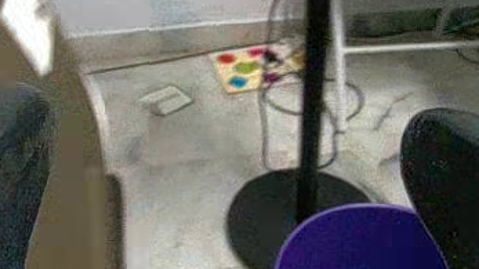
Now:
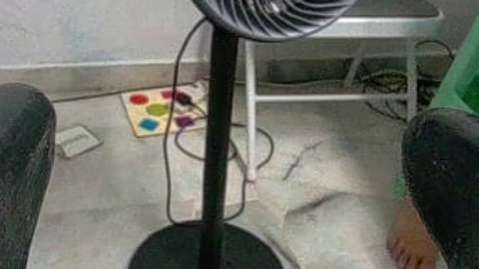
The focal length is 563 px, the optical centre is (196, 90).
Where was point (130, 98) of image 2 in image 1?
[217, 58]
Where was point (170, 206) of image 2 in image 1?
[264, 156]
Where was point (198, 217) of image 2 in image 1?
[292, 165]
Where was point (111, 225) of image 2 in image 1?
[209, 175]
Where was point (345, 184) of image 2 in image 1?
hidden
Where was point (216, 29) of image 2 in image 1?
out of view
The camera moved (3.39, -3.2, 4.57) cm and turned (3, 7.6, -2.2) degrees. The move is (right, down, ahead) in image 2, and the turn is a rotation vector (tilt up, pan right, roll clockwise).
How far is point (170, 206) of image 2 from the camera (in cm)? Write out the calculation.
Match in image 1: (264, 156)
Lens distortion: small
Corrected for the turn = (264, 156) rotated by (-3, -7.6, 2.2) degrees = (186, 187)
Disparity in y = 187 - 206 = -19 px
Pixels from centre = 187 - 90 = 97 px
Depth = (focal length * move down - pixels from centre * move ahead) / disparity = (563 * (-3.2) - 97 * 4.57) / (-19) = (-1801.6 - 443.29) / (-19) = -2244.89 / (-19) = 118.2 cm
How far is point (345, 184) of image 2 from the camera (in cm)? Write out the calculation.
Match in image 1: hidden, so can't triangulate
Estimated depth ~ 126.7 cm
